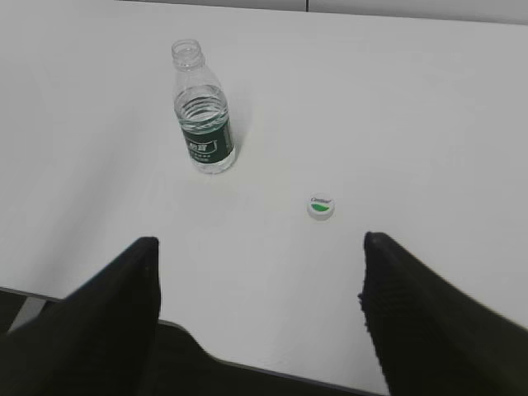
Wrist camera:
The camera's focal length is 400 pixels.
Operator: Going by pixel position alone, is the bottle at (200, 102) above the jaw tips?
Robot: Yes.
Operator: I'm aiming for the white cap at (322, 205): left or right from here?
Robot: Right.
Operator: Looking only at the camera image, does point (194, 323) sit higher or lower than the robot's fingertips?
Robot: Lower.
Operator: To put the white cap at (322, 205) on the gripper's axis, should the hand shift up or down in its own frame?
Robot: Down.
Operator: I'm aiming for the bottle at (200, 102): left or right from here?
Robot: Left.
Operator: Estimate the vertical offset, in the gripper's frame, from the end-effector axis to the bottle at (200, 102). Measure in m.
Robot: Down 0.031 m.
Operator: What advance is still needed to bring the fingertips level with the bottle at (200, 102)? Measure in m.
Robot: 0.345 m.
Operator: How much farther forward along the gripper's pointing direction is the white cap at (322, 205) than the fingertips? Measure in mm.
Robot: 322 mm.
